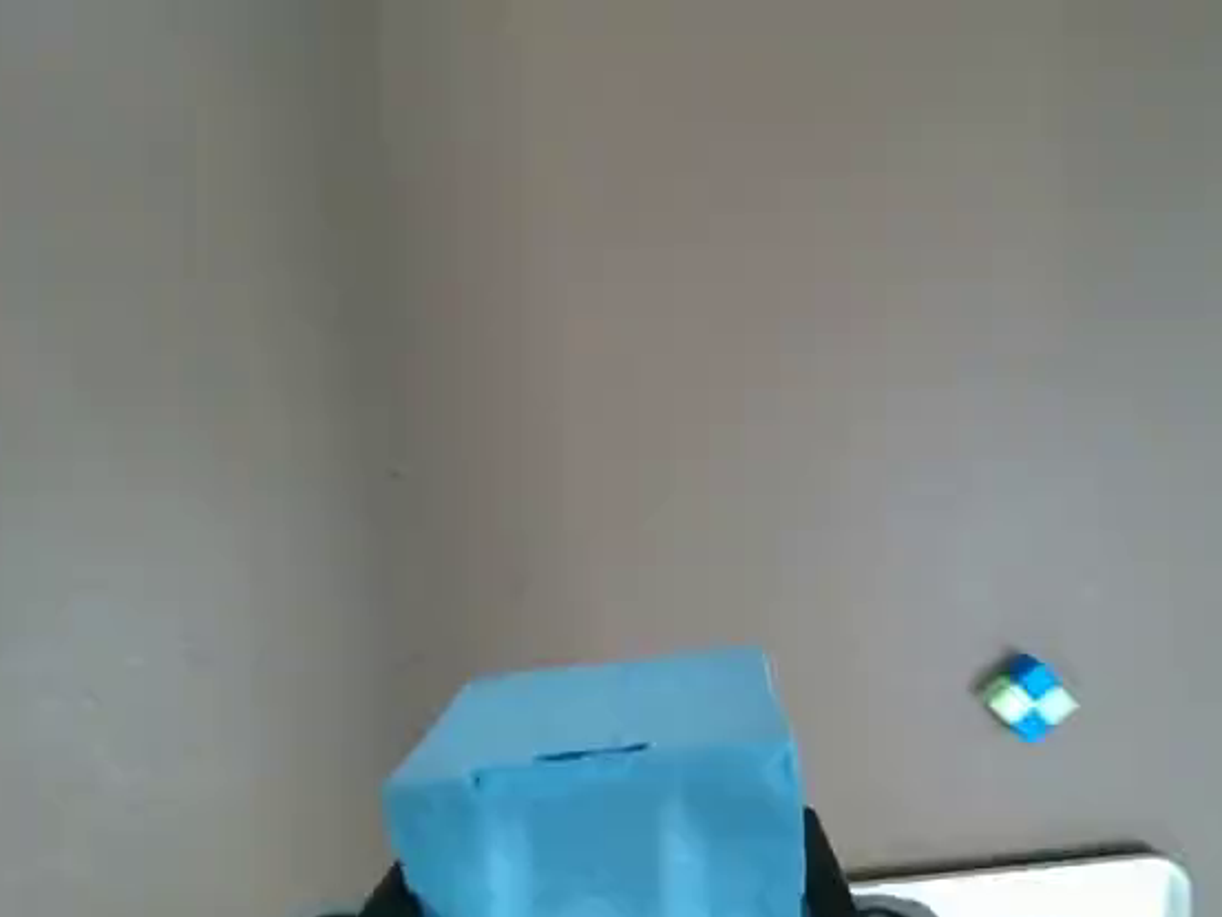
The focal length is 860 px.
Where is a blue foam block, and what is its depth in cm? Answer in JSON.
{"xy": [597, 818], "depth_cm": 12.2}
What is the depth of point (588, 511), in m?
0.514
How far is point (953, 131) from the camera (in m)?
0.492
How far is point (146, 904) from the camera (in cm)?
53.4
